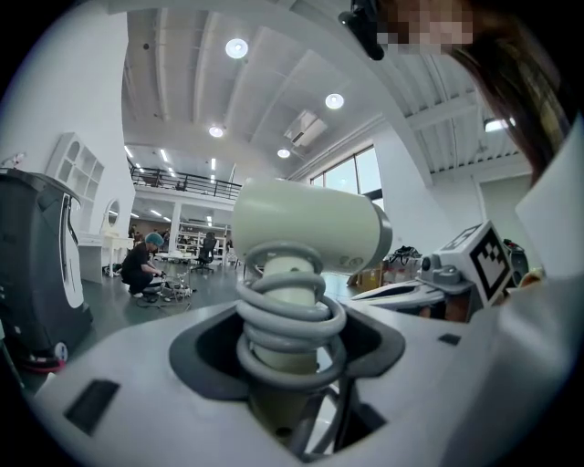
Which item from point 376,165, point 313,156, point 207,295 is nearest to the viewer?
point 207,295

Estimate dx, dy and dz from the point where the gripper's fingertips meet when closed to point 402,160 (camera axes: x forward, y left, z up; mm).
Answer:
(2567, -2902, 1909)

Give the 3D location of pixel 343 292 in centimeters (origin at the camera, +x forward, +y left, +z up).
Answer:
(250.0, -108.1, -117.6)

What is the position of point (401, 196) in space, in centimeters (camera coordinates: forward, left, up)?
(277.0, -275.0, 90.6)

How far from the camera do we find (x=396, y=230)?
2837 millimetres

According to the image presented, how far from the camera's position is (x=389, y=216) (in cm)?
302.0

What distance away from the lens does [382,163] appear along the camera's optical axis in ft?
10.43

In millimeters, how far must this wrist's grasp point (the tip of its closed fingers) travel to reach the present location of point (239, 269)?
5164

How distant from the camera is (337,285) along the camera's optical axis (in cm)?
299.9

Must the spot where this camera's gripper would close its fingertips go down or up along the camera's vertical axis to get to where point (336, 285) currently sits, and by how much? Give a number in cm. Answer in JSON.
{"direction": "down", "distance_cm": 119.3}

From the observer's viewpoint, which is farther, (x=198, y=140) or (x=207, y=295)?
(x=198, y=140)

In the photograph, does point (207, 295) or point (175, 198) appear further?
point (175, 198)

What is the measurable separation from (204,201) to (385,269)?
6.11 metres

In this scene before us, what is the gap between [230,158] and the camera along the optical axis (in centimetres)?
578.1

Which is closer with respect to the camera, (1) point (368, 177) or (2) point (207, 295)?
(2) point (207, 295)

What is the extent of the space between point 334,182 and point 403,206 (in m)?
3.03

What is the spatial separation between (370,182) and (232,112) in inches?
221.75

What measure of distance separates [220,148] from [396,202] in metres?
7.08

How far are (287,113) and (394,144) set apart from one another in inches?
147.22

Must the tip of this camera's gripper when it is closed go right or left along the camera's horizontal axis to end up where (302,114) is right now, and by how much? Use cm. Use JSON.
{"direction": "right", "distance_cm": 42.4}

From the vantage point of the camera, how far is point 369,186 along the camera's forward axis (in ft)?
12.72

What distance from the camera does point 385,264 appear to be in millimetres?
2576

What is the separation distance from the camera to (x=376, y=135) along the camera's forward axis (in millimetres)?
3277

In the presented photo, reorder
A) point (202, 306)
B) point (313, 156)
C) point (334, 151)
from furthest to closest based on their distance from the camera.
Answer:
point (313, 156), point (334, 151), point (202, 306)

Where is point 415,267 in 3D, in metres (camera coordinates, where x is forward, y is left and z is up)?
(2.016, -2.394, -0.653)

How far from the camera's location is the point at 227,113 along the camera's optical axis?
401.1cm

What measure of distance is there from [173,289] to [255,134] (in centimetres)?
622.6
